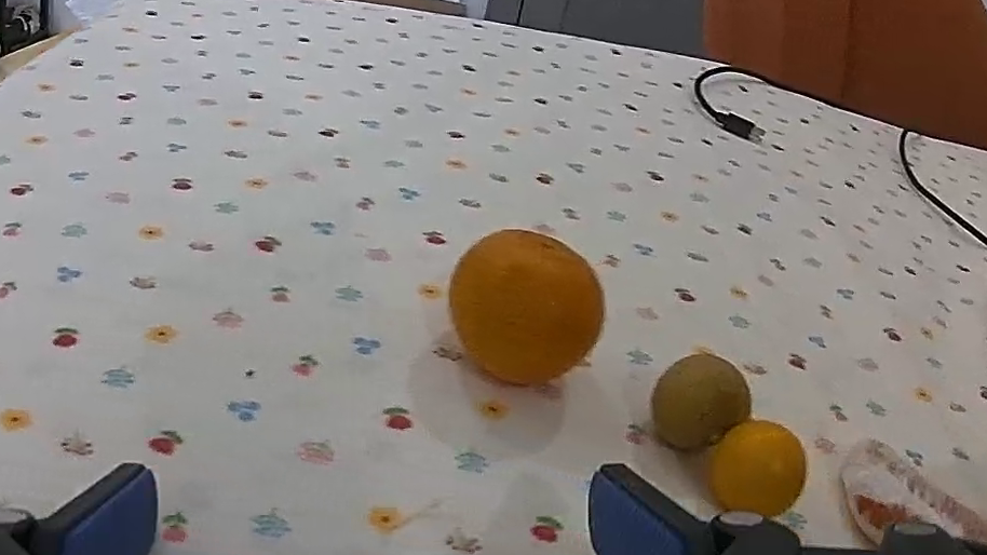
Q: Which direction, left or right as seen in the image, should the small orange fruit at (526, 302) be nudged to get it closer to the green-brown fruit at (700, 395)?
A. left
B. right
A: B.
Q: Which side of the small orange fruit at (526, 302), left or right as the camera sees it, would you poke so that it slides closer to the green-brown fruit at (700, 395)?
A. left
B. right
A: A.
